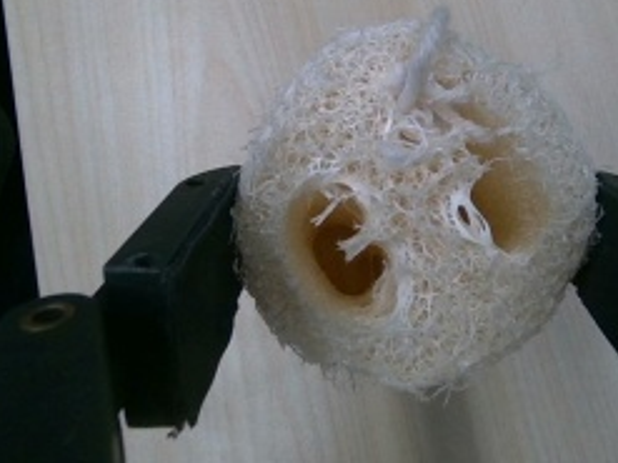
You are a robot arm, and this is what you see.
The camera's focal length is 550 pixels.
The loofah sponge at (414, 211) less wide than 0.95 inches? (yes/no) no
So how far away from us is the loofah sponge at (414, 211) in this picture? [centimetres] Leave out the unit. 7.7
